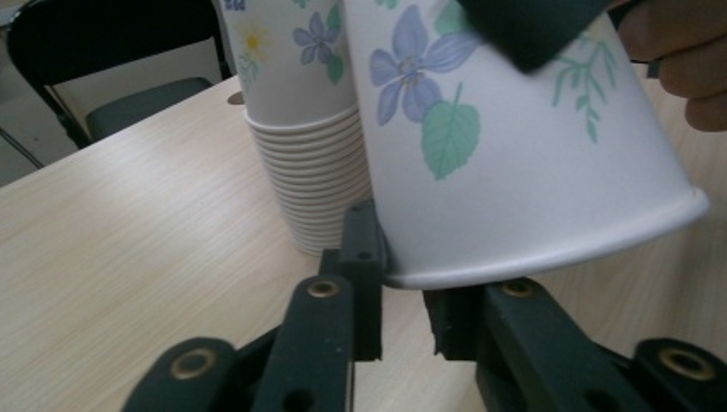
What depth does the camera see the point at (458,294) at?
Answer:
3.1 inches
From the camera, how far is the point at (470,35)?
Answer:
3.0 inches
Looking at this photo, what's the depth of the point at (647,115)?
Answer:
3.0 inches
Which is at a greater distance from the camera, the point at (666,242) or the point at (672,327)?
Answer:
The point at (666,242)
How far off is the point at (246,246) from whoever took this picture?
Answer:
10.9 inches
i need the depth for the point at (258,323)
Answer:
8.9 inches
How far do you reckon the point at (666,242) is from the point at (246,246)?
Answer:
11.0 inches
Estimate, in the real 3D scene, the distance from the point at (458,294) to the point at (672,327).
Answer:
7.2 inches
